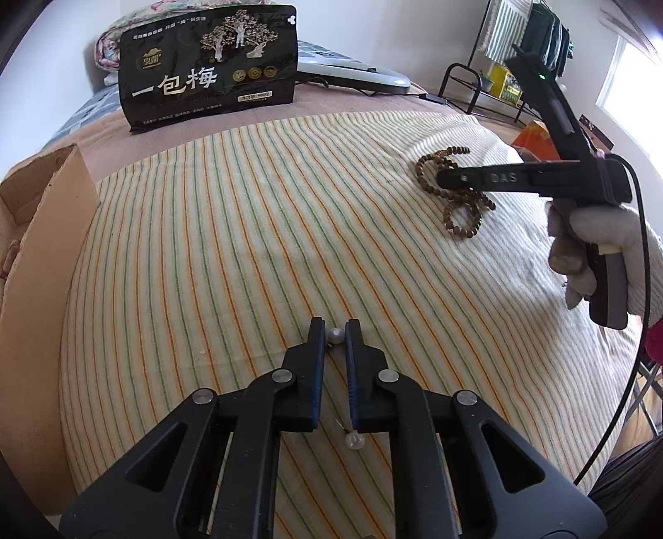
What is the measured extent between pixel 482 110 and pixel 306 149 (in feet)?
8.019

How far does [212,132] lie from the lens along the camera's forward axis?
0.232 meters

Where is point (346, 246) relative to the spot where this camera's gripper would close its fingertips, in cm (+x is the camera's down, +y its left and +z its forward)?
(-4.4, -0.9, 2.7)

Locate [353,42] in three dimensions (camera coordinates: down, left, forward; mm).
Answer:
(-1421, -138, 1203)

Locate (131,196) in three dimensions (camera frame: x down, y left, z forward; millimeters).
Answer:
(-54, 167, 159)

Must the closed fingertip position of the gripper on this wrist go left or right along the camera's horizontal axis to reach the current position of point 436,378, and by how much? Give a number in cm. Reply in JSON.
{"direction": "right", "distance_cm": 5.5}

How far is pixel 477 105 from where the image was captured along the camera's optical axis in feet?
5.682

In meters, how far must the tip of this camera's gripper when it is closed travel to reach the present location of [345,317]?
0.009

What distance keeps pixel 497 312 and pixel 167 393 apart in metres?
0.201

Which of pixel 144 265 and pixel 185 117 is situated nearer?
pixel 144 265

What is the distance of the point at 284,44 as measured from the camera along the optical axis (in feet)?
0.769

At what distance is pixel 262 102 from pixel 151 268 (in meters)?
0.267

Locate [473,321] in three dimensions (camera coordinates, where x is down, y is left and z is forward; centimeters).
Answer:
(3.7, -8.8, 13.9)

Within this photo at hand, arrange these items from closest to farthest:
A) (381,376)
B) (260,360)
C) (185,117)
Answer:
(381,376) → (260,360) → (185,117)

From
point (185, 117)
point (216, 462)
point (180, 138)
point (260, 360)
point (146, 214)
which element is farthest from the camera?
point (185, 117)

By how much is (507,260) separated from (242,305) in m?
0.201

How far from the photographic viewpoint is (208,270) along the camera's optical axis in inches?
5.26

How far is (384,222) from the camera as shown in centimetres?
17.5

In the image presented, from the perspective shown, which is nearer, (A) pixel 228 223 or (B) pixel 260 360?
(B) pixel 260 360

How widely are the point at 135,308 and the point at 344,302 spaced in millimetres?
120

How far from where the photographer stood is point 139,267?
0.126 meters

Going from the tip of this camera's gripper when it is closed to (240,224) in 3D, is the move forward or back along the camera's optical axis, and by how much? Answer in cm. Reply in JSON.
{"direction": "forward", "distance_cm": 2.6}

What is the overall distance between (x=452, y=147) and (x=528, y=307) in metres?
0.199

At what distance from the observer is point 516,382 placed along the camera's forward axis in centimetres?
11.7

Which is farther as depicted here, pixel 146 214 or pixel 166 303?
pixel 146 214

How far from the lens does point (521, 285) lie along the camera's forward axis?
166 mm

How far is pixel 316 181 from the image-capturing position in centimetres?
19.2
